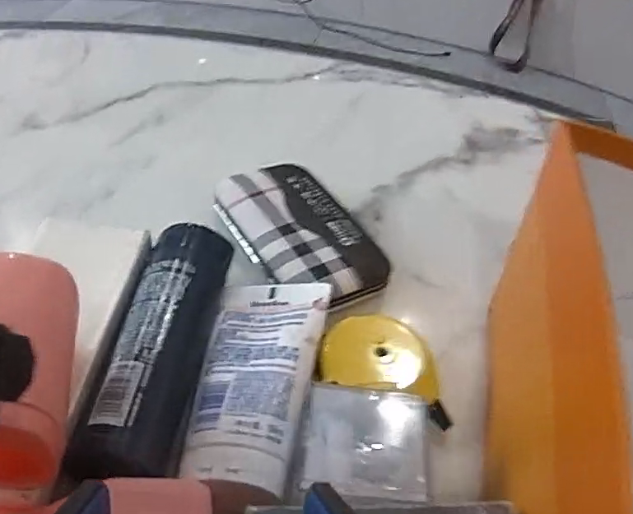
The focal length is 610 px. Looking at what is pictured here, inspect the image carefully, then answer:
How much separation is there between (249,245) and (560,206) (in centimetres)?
15.9

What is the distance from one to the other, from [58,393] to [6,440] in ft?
0.08

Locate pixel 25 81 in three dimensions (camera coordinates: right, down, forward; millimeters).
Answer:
(-239, -158, 471)

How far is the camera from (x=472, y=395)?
11.11 inches

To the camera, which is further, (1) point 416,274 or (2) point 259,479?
(1) point 416,274

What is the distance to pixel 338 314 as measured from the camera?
0.31 meters

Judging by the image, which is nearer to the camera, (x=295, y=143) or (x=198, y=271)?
(x=198, y=271)

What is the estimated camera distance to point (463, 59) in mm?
1558

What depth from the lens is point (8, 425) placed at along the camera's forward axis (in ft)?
0.53

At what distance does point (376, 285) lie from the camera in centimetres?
30.8

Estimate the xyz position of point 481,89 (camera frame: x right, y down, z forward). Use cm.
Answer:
(41.4, -41.7, 144.7)

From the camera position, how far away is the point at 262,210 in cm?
32.9

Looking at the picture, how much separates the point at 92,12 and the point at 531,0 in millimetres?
1210

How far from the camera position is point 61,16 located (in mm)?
1599

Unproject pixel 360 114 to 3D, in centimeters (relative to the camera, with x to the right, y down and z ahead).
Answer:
(3.5, -10.8, 45.9)

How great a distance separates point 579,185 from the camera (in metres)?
0.21

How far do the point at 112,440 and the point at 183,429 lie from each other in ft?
0.10

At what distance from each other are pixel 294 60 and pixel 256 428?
0.38m

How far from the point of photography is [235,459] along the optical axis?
21.4 cm

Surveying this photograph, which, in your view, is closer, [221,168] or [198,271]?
[198,271]

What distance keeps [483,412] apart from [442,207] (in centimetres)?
15.0

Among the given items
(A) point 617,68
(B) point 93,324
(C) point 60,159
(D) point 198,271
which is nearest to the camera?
(B) point 93,324

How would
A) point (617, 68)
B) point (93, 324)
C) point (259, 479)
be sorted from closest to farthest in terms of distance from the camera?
point (259, 479), point (93, 324), point (617, 68)
